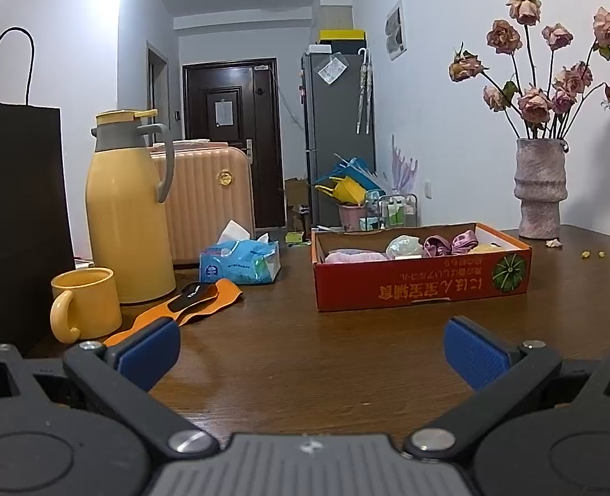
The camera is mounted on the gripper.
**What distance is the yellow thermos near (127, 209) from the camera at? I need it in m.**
approx. 0.595 m

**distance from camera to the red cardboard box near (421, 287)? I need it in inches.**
approx. 21.9 in

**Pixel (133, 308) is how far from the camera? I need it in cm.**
approx. 60.5 cm

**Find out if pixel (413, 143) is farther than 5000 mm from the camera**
no

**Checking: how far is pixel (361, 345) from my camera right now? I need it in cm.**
approx. 46.6 cm

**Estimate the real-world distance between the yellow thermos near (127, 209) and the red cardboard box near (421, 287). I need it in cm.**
approx. 44.9 cm

